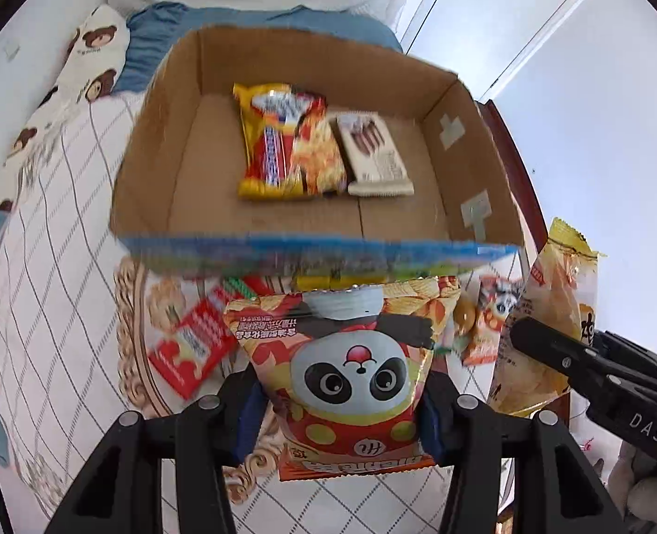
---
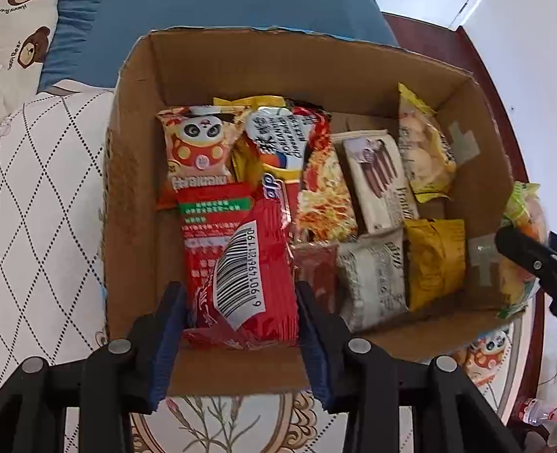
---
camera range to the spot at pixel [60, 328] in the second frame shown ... 22.5 centimeters
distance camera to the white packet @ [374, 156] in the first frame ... 31.3 centimeters
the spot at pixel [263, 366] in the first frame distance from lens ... 9.0 centimeters
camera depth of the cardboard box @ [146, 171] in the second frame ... 20.9 centimeters
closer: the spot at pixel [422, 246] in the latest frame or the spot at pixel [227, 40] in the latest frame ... the spot at pixel [227, 40] in the latest frame
